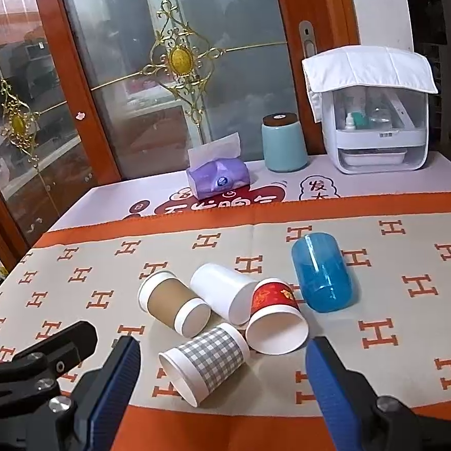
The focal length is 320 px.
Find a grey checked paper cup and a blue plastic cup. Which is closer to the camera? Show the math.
Grey checked paper cup: at (209, 363), depth ≈ 31.3 cm
Blue plastic cup: at (322, 273), depth ≈ 38.2 cm
Compare the depths: 31.3 < 38.2
Answer: grey checked paper cup
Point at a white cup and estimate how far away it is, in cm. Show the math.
Pixel: (224, 291)
Endpoints: (213, 310), (234, 269)
Size in pixels = √((234 - 213)² + (310 - 269)²) = 46 px
Real size ≈ 6.0 cm
Depth = focal length × real size / size in pixels = 320 × 6.0 / 46 = 41.7 cm
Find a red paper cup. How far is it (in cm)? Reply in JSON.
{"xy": [276, 321], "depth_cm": 35.0}
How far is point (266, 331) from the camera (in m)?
0.356
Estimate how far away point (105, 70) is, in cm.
76.8
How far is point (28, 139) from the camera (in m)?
0.962
